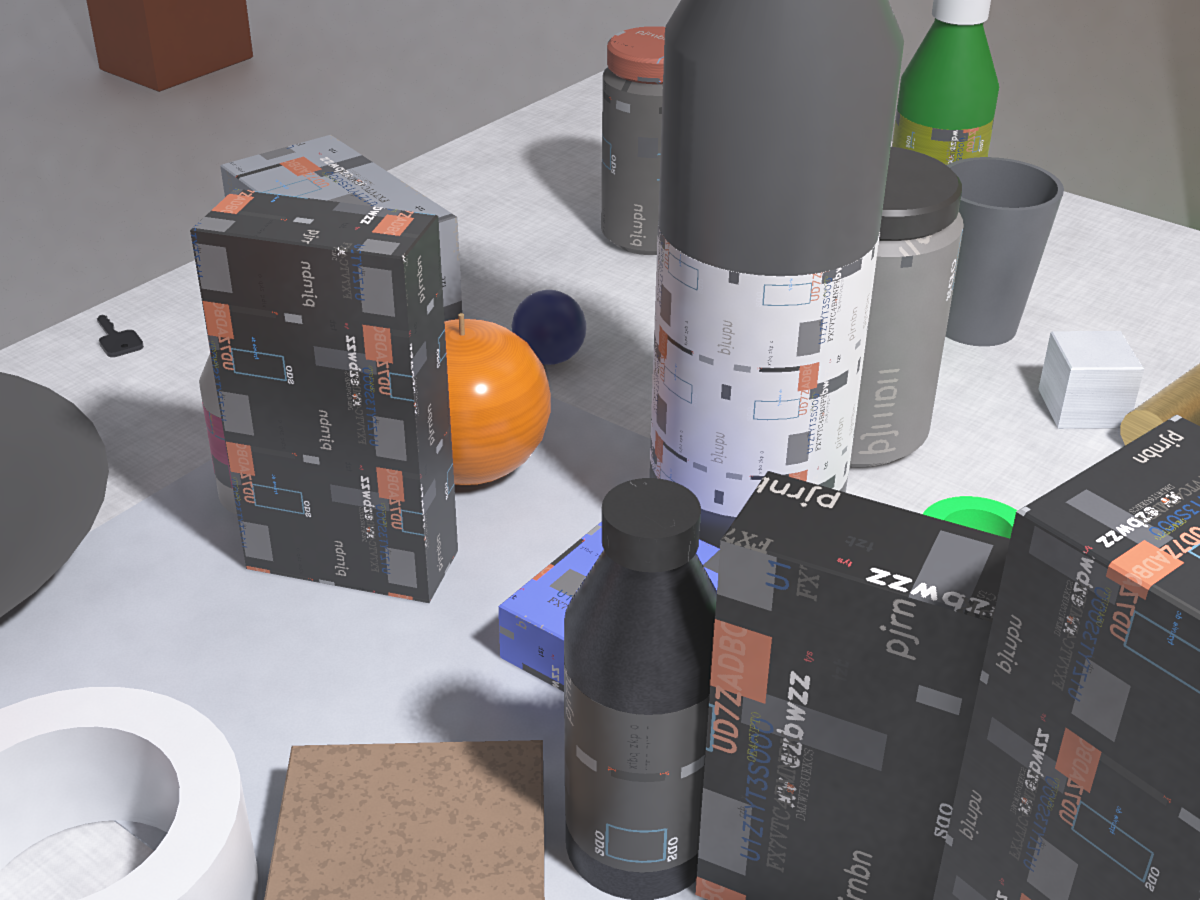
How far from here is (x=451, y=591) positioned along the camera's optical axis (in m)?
0.648

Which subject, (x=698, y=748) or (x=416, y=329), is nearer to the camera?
(x=698, y=748)

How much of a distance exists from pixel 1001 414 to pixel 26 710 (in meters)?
0.487

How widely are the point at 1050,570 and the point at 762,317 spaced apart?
237mm

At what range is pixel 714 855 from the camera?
0.501 metres

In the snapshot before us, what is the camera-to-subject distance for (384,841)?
508mm

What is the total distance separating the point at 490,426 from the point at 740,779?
0.799ft

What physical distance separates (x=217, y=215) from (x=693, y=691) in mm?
263

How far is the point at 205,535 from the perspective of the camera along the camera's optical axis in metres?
0.678

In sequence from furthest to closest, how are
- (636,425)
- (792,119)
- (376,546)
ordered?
(636,425) > (376,546) > (792,119)

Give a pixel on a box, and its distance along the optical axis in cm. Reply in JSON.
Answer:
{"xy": [839, 694], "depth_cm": 43.7}

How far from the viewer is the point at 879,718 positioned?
0.435 meters

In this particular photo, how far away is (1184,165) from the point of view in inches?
103.27

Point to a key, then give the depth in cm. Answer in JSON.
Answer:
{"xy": [118, 339], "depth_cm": 81.4}

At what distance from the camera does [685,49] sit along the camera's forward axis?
533 millimetres

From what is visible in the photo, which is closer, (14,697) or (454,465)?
(14,697)

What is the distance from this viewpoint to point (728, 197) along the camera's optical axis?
21.54 inches

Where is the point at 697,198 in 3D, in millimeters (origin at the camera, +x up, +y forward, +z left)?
(94, 556, -36)

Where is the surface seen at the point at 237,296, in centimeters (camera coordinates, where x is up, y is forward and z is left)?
(5.9, 57.4, 13.9)
